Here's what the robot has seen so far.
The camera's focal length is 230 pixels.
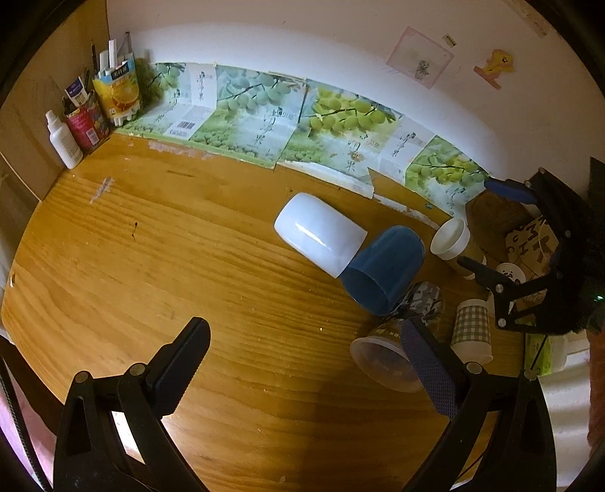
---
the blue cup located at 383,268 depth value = 0.232 m
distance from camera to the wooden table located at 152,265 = 0.233 m
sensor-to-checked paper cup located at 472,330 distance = 0.230 m
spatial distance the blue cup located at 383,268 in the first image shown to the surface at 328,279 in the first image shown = 0.069 m
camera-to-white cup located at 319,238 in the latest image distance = 0.238 m
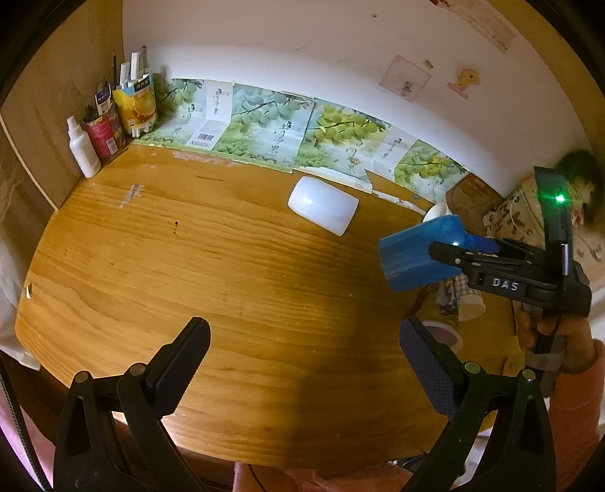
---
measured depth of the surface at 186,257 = 0.281 m
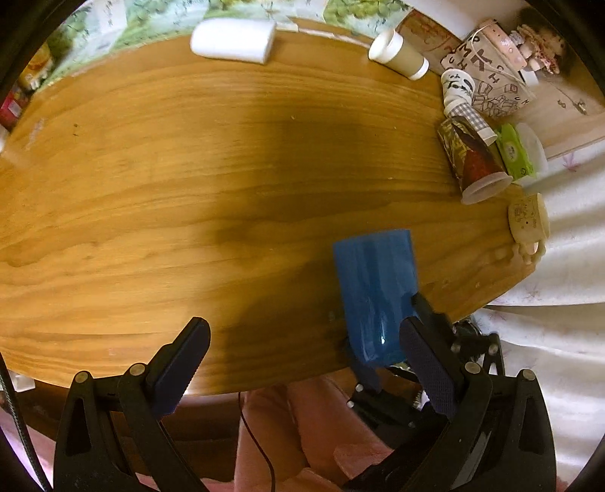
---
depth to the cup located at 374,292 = 0.154 m
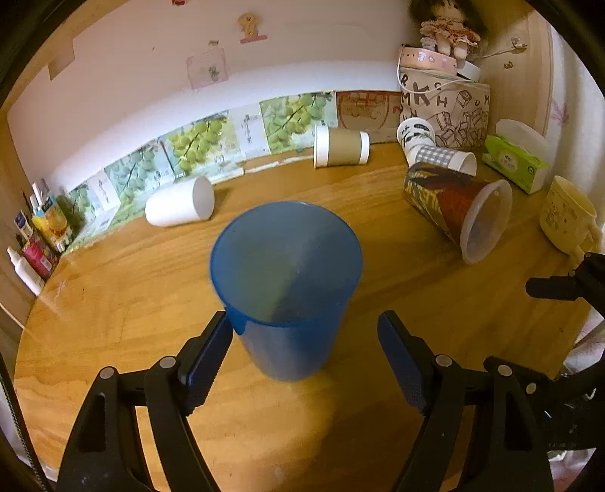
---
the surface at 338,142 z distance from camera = 0.306 m
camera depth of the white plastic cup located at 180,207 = 0.255 m
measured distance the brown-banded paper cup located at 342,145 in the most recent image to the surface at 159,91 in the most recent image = 0.352 m
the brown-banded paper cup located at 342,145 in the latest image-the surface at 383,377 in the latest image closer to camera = The surface at 383,377 in the latest image
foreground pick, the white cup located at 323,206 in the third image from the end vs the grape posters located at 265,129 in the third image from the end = The white cup
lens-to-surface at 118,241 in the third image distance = 0.153 m
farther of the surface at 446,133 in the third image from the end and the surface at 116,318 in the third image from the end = The surface at 446,133 in the third image from the end
